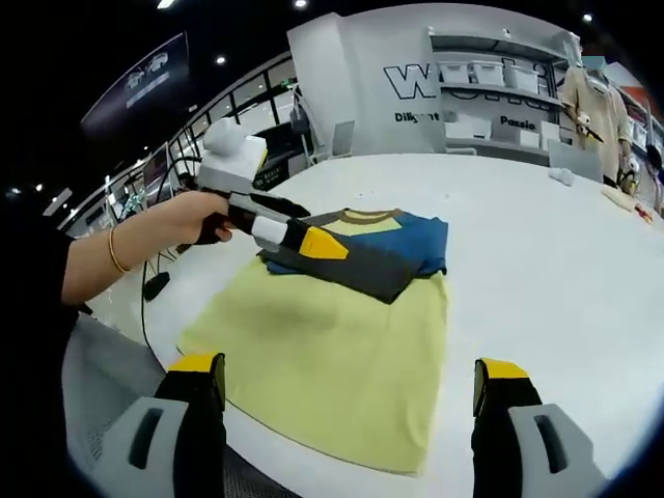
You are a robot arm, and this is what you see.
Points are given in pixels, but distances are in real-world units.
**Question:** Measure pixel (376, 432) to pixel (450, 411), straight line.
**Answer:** 6.8 centimetres

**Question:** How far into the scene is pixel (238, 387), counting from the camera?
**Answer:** 19.6 centimetres

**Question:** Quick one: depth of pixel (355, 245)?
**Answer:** 37.0 centimetres

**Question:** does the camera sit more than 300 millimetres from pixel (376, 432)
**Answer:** no

